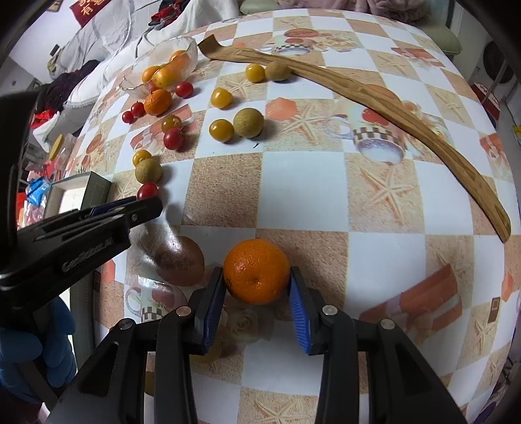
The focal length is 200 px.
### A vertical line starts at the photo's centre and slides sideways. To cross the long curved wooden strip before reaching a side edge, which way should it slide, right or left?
Right

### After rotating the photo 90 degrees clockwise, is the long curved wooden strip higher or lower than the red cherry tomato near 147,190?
Lower

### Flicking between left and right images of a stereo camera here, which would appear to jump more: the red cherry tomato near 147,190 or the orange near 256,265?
The orange

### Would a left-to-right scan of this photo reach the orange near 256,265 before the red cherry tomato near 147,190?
No

